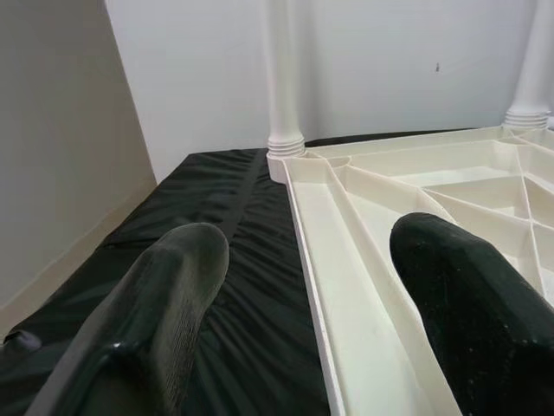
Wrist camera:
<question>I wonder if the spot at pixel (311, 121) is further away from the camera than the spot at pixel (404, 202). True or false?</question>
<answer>True</answer>
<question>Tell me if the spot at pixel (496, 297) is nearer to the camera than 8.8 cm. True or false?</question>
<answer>True</answer>
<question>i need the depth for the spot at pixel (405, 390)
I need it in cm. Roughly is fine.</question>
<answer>About 17 cm</answer>
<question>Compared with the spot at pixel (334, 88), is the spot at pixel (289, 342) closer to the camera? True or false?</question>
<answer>True</answer>
